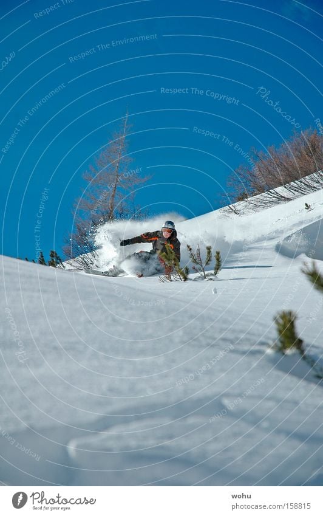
### What's the camera's distance to the small pine sapling near (288, 332)?
3.39 m.

